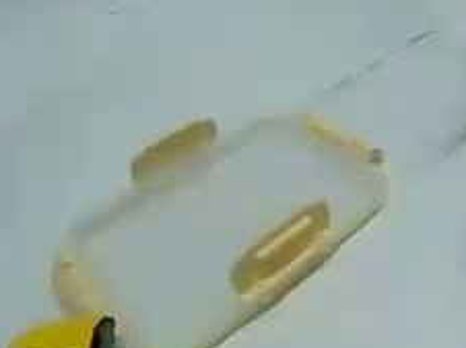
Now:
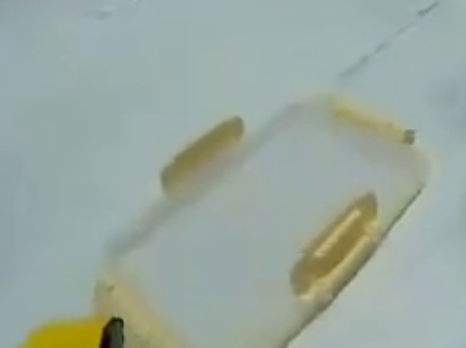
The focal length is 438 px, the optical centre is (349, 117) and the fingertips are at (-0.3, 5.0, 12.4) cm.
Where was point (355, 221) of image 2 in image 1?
[305, 228]
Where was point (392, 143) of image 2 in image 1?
[358, 161]
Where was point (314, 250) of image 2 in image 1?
[257, 250]
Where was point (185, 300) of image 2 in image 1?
[138, 286]
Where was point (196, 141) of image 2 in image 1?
[168, 137]
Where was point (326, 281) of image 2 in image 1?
[269, 282]
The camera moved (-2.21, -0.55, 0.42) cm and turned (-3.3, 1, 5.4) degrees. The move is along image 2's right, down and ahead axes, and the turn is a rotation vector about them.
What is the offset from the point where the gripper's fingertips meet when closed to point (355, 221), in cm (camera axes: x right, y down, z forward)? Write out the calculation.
In image 1: (305, 228)
Lens distortion: small
With the camera's turn undone = (305, 228) rotated by (3.3, -1, -5.4) degrees = (307, 206)
Disparity in x = 307 − 355 = -48 px
Pixels from centre = 307 − 349 = -42 px
Depth = (focal length × move right − pixels from centre × move ahead) ÷ disparity = (438 × (-2.21) − (-42) × 0.42) ÷ (-48) = (-967.98 − (-17.64)) ÷ (-48) = -950.34 ÷ (-48) = 19.8 cm
Right of the camera = (x − centre x) × depth ÷ focal length = (355 − 349) × 19.8 ÷ 438 = 0.3 cm
Down from the camera = (y − centre y) × depth ÷ focal length = (221 − 117) × 19.8 ÷ 438 = 4.7 cm
From the fingertips = (right, down, depth) − fingertips = (0.3, 4.7, 19.8) − (-0.3, 5.0, 12.4) = (0.6, -0.3, 7.4) cm
Between the fingers? no
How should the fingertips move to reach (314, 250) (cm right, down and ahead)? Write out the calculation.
In image 1: (257, 250)
Lens distortion: small
With the camera's turn undone = (257, 250) rotated by (3.3, -1, -5.4) degrees = (262, 232)
Disparity in x = 262 − 314 = -52 px
Pixels from centre = 262 − 349 = -87 px
Depth = (focal length × move right − pixels from centre × move ahead) ÷ disparity = (438 × (-2.21) − (-87) × 0.42) ÷ (-52) = (-967.98 − (-36.54)) ÷ (-52) = -931.44 ÷ (-52) = 17.9 cm
Right of the camera ≈ -1.5 cm
Down from the camera ≈ 5.6 cm
From the fingertips = (right, down, depth) − fingertips = (-1.5, 5.6, 17.9) − (-0.3, 5.0, 12.4) = (-1.2, 0.6, 5.5) cm
Between the fingers? no
